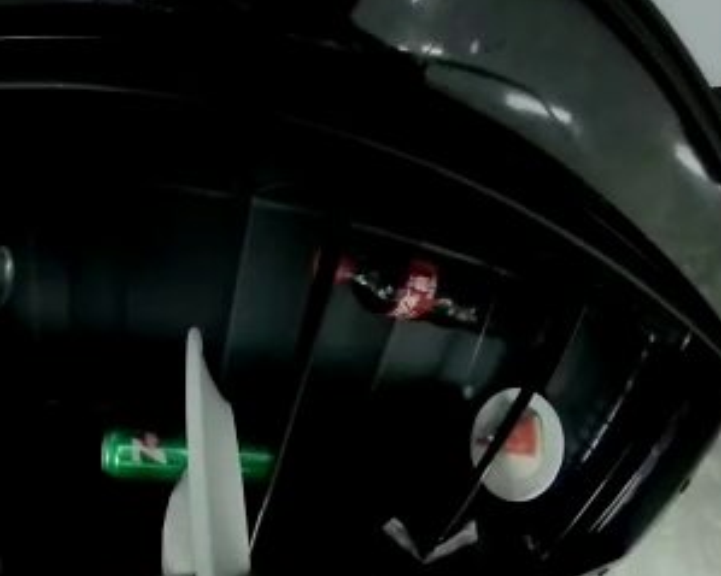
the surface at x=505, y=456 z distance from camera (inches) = 18.0
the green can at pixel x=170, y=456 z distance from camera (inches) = 10.6
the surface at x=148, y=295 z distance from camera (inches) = 12.5
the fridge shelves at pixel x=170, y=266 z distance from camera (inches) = 12.8
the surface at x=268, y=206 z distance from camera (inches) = 13.9
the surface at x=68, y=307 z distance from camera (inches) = 10.9
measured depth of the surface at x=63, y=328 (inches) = 10.8
